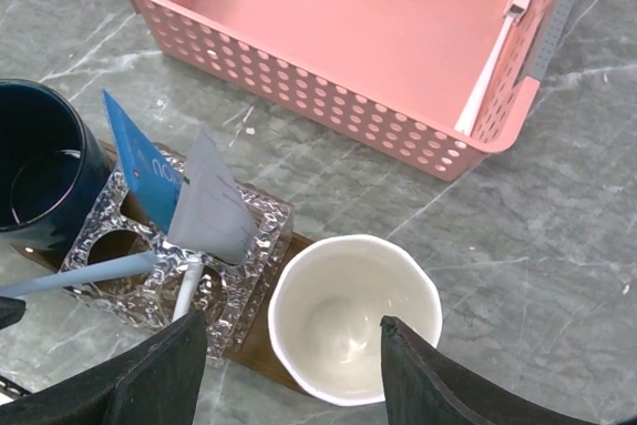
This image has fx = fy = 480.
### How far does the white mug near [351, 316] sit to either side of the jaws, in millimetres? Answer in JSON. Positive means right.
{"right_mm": 28}

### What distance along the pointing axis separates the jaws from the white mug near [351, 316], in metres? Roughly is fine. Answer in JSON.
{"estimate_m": 0.06}

